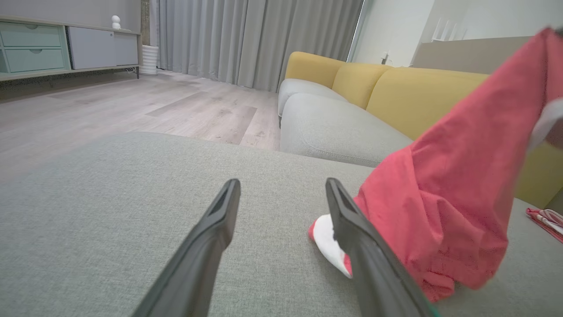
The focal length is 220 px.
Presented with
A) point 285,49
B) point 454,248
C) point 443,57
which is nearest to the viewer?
point 454,248

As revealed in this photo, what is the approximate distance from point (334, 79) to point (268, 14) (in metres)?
1.51

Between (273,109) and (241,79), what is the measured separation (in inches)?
54.70

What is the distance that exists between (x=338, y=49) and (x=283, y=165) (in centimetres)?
357.9

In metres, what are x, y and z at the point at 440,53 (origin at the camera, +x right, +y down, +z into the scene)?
(1.059, -0.765, 1.375)

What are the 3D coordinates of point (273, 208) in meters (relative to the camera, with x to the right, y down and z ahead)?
(-0.008, 0.051, 0.275)

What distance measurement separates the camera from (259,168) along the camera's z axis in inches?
14.28

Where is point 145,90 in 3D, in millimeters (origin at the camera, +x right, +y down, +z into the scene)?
(-1346, -785, 2119)

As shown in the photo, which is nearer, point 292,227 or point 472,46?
point 292,227

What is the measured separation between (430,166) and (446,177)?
0.046 feet

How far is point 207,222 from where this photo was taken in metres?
0.08

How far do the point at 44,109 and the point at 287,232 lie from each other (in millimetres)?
1861

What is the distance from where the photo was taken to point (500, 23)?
1205 millimetres

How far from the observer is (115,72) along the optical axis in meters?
2.56

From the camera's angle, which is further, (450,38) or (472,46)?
(450,38)

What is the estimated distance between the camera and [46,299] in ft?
0.48

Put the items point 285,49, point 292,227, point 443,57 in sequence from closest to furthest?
1. point 292,227
2. point 443,57
3. point 285,49

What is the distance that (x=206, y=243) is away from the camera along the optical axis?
0.229 ft

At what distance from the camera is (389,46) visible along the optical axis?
2.06 m

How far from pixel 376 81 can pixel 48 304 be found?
1.88 meters

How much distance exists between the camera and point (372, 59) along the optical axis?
2.40 meters

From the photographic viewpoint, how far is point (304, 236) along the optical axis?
24.4cm
